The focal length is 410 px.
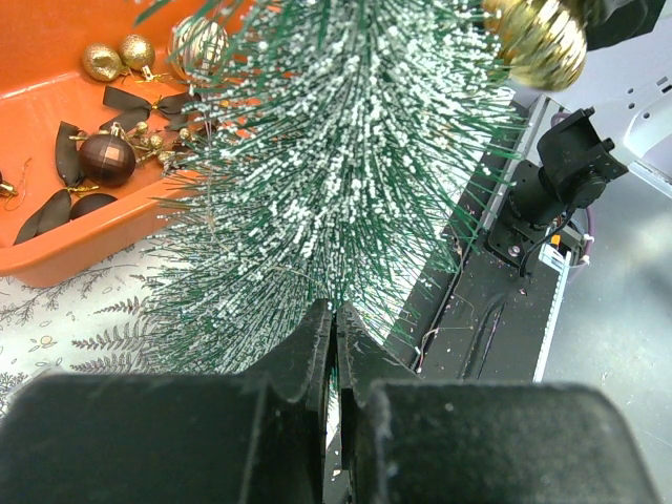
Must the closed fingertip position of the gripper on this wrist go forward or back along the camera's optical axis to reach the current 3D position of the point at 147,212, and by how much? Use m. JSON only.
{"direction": "forward", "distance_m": 0.155}

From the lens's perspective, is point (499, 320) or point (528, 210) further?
point (528, 210)

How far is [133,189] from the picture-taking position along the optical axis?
1.321 feet

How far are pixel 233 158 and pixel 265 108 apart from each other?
0.020 meters

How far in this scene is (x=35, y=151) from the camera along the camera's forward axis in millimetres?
394

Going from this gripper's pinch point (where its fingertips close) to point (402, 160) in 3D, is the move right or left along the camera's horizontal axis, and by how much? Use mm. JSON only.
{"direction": "right", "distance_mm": 21}

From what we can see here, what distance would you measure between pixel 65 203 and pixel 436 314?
1.250 feet

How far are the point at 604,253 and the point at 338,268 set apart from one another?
574 mm

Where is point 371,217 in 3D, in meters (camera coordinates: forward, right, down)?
(0.131, 0.011, -0.012)

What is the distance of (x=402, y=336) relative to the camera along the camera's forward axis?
1.397 ft

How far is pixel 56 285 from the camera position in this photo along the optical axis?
34.8 cm

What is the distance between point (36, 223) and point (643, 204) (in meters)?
0.824

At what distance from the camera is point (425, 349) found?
1.400 ft

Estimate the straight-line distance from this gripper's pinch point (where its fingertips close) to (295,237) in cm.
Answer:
3.1

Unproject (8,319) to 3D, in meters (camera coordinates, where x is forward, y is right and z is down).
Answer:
(0.326, -0.265, 0.051)

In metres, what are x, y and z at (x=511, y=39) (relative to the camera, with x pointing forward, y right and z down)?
(0.119, 0.051, -0.064)

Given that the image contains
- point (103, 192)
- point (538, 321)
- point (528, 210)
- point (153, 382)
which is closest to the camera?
point (153, 382)

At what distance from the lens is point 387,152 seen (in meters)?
0.118

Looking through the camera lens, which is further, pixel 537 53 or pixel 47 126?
pixel 47 126

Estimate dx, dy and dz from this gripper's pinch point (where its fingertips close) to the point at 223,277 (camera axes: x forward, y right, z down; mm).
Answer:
(3, -41, -11)

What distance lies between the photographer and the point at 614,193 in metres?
0.653

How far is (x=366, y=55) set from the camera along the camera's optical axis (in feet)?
0.345

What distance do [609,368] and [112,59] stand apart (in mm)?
666

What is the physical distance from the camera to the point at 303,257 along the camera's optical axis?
0.140 metres

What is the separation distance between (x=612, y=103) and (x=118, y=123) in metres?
0.506

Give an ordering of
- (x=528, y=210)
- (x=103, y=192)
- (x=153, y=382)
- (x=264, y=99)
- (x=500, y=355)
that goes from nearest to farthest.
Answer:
(x=153, y=382) → (x=264, y=99) → (x=103, y=192) → (x=500, y=355) → (x=528, y=210)

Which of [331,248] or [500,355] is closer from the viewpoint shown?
[331,248]
